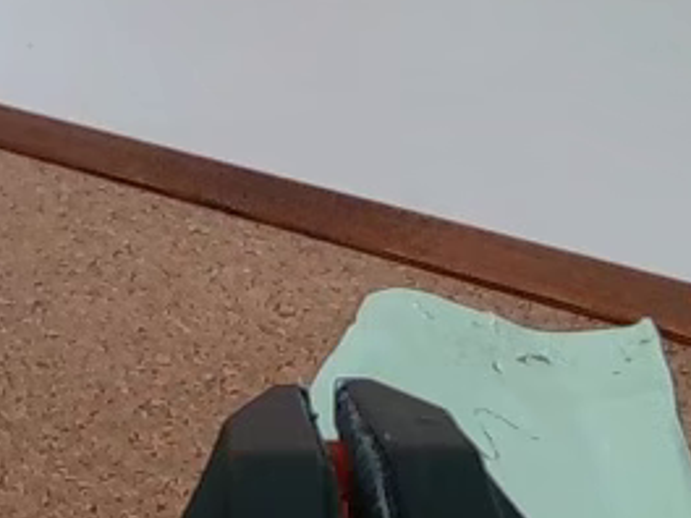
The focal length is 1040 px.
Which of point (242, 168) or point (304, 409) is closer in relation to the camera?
point (304, 409)

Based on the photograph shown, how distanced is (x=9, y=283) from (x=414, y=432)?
15.5 centimetres

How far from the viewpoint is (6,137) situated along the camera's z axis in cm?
26.8

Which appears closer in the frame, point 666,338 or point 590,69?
point 666,338

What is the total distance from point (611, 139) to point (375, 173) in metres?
0.069

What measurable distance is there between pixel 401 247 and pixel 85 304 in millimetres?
70

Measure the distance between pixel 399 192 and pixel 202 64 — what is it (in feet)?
0.325

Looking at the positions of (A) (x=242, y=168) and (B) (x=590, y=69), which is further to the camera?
(B) (x=590, y=69)

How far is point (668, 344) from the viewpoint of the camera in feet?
0.678

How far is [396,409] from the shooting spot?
0.286 feet

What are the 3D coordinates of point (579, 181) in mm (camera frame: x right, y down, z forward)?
(60, -20, 279)

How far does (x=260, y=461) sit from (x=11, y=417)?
121 millimetres

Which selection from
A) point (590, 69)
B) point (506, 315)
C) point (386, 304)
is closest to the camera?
point (386, 304)

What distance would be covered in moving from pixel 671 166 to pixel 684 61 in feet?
0.233

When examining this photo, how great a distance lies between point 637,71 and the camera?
338 millimetres

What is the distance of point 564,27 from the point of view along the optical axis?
1.201 feet

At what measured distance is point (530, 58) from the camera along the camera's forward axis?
1.129 feet

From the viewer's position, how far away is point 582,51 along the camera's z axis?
1.151 feet

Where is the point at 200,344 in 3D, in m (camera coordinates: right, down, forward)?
(-0.029, 0.017, 0.202)

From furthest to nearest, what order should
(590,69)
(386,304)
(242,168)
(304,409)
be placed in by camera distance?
(590,69)
(242,168)
(386,304)
(304,409)

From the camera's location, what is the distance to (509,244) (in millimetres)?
229

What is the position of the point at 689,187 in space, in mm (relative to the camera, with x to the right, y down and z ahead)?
(88, -18, 279)

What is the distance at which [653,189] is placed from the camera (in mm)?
277
